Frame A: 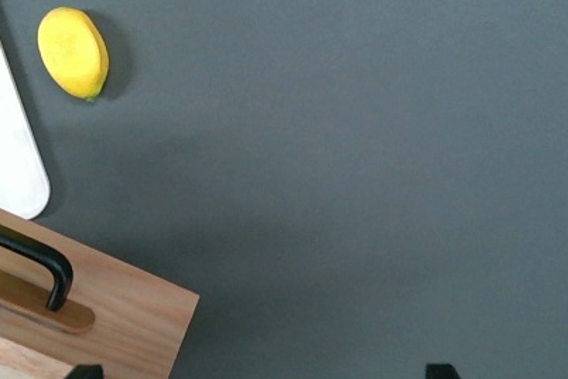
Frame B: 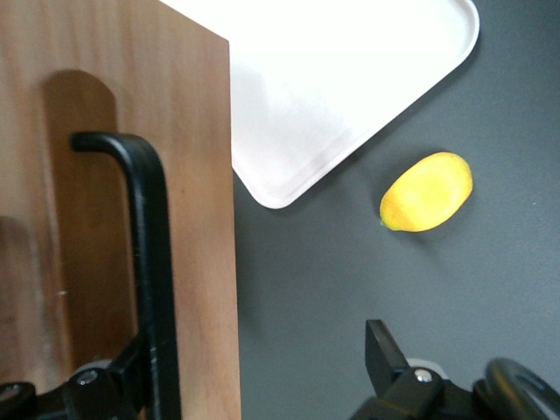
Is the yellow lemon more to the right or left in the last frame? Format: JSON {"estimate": "right"}
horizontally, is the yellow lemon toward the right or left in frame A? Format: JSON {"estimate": "left"}
